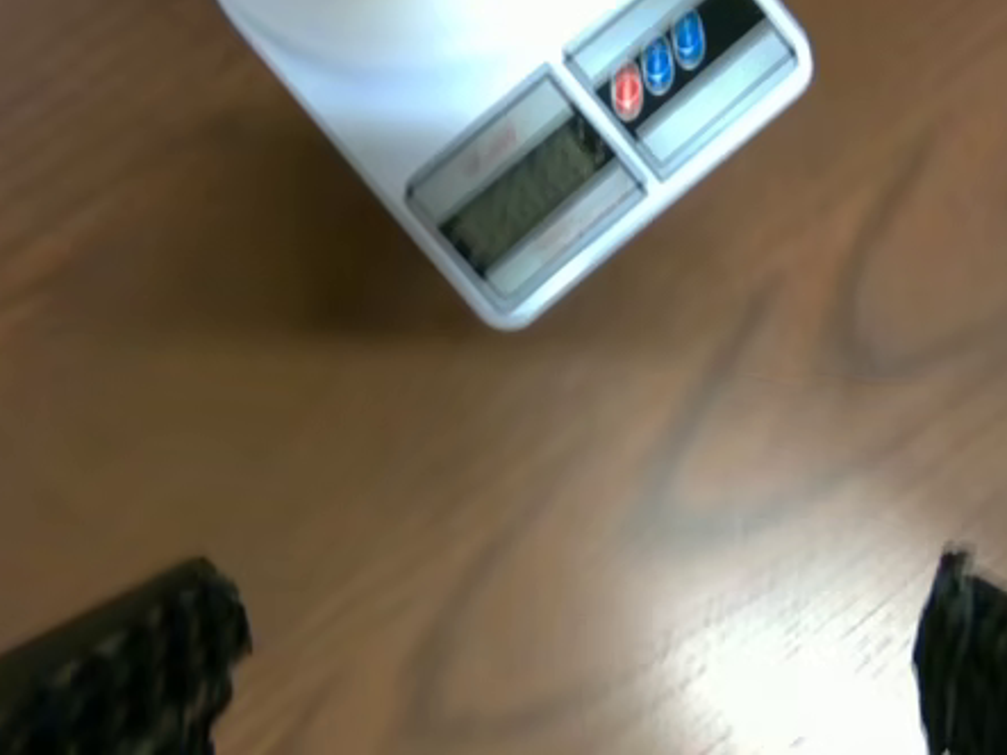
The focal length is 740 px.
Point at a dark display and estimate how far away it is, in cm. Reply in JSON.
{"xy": [558, 167], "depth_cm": 25.8}
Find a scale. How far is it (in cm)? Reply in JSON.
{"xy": [537, 87], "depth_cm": 25.7}
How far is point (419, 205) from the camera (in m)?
0.256
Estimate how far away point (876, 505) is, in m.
0.269
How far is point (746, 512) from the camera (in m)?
0.270
